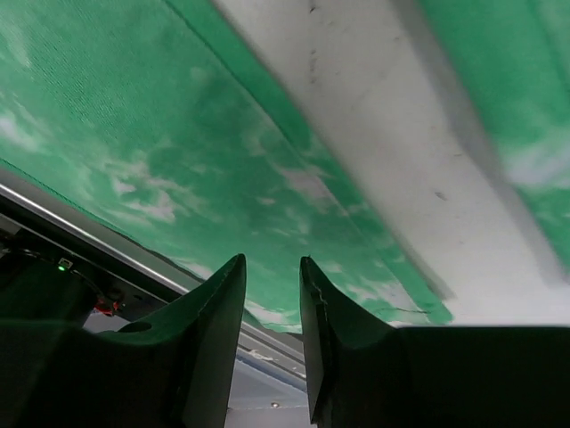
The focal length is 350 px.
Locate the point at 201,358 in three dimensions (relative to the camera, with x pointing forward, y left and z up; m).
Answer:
(0.077, 0.018, -0.031)

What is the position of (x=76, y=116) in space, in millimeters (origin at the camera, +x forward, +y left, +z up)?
(137, 83, 41)

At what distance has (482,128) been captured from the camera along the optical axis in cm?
10.6

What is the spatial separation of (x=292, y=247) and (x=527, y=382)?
0.145 metres

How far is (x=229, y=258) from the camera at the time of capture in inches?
7.53

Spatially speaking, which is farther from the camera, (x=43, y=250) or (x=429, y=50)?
(x=43, y=250)

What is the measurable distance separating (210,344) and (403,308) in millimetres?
140

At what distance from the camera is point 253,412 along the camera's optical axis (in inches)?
18.17

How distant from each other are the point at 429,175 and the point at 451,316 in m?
0.108

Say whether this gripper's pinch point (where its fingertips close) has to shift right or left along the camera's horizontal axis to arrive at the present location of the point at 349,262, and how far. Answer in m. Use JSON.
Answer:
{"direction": "right", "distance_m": 0.038}

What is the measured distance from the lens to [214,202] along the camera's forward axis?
0.160m

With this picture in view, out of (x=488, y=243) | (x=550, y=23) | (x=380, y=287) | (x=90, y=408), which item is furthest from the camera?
(x=380, y=287)

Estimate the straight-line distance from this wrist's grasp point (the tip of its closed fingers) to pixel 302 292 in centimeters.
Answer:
2.6

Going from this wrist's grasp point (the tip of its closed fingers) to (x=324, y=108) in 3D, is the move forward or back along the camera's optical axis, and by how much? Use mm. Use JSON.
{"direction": "back", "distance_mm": 37}

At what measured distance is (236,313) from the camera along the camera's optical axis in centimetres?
13.3

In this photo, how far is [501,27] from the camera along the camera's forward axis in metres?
0.084

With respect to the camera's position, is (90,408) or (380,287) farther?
(380,287)

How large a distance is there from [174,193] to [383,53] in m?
0.108

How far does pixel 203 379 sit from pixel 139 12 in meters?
0.102

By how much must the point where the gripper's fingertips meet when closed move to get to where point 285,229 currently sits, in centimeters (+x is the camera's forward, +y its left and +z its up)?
(1.5, -0.6, 1.2)

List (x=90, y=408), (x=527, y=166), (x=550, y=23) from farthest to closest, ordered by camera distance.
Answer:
1. (x=527, y=166)
2. (x=550, y=23)
3. (x=90, y=408)

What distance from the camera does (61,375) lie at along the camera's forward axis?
0.110ft

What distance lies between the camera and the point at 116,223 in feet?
0.625

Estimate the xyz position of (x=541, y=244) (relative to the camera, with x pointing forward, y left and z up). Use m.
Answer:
(0.138, -0.102, -0.010)

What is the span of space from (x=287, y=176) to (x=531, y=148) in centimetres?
8.2

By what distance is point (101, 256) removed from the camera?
224mm

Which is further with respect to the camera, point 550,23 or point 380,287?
point 380,287
